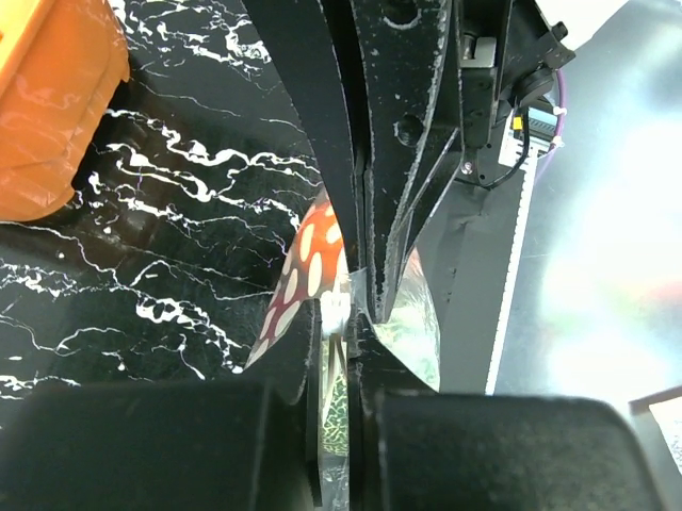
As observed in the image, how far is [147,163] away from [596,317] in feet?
1.70

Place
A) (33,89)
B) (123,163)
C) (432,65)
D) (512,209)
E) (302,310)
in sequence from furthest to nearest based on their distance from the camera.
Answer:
(512,209) → (123,163) → (33,89) → (302,310) → (432,65)

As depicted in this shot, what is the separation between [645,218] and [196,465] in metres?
0.59

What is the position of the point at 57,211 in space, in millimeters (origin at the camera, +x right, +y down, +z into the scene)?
(-287, -48, 414)

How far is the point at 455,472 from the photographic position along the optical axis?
38mm

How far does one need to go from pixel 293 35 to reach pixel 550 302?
0.44 m

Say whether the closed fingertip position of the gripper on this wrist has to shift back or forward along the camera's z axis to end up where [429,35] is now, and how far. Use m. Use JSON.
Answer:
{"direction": "back", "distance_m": 0.057}

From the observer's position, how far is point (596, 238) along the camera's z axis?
481mm

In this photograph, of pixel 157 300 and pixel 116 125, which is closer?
pixel 157 300

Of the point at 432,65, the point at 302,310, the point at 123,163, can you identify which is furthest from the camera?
the point at 123,163

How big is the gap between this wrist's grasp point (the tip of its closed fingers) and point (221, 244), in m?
0.31

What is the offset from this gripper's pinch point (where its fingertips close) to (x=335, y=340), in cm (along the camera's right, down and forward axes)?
(0.0, 0.6, -1.8)

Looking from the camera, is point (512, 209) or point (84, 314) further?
point (512, 209)

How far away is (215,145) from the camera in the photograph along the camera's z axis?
1.465 ft

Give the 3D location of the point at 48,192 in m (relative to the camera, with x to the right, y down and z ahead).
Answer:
(-0.267, -0.061, 0.373)

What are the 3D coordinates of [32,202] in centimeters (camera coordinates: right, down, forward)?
(-27.7, -5.1, 36.7)

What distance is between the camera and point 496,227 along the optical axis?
0.47 meters

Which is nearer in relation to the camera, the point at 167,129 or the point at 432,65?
the point at 432,65

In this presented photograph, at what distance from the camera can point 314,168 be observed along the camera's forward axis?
0.46 metres

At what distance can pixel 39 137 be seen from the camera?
1.082 ft

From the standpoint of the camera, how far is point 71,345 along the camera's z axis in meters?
0.39

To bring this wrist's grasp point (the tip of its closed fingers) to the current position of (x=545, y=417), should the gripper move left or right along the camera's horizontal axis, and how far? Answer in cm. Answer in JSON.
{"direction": "right", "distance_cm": 1.8}

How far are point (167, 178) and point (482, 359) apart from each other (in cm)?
38.1

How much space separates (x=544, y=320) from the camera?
454 millimetres

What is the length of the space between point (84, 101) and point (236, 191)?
15.5 cm

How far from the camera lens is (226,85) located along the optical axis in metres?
0.46

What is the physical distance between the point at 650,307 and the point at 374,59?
1.706 feet
